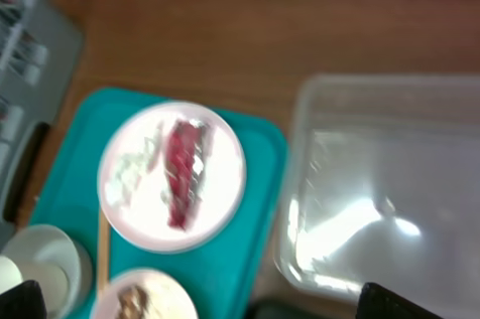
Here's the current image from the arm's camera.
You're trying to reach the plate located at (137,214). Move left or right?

Relative to my fingers, the plate located at (137,214) is on my left.

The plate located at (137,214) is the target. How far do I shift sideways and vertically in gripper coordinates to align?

The sideways and vertical offset from the gripper's axis to the plate located at (137,214) is 79 millimeters to the left and 139 millimeters down.

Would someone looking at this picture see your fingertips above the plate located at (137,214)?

No.

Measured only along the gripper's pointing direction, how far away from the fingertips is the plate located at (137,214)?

Along the tool axis, the plate located at (137,214) sits beyond the tool tip by 283 millimeters.

